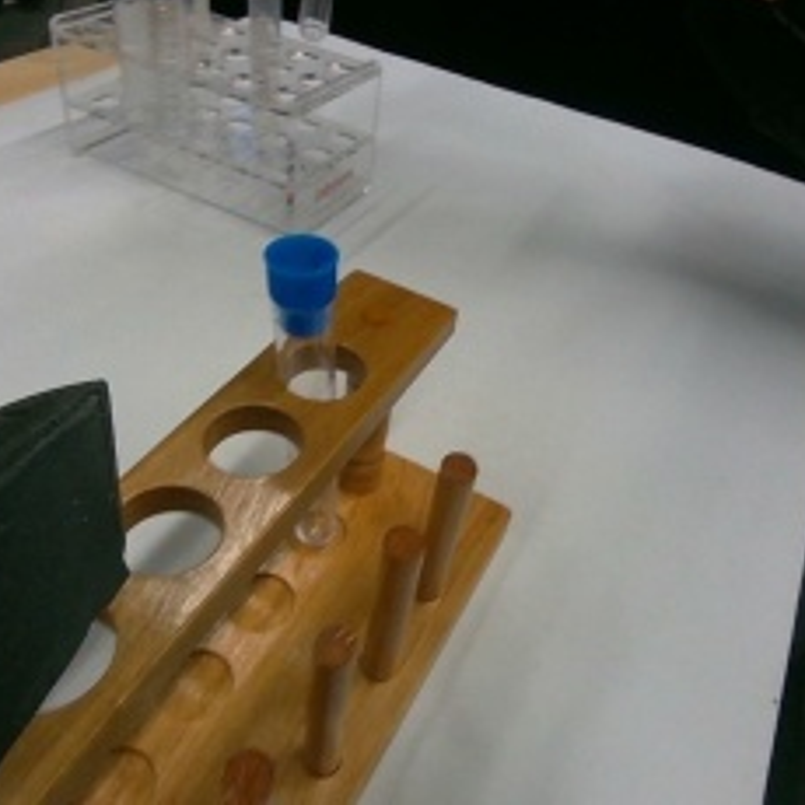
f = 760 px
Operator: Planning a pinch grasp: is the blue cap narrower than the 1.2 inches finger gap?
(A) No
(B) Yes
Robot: (B)
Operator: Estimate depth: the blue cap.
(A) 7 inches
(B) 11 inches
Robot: (A)
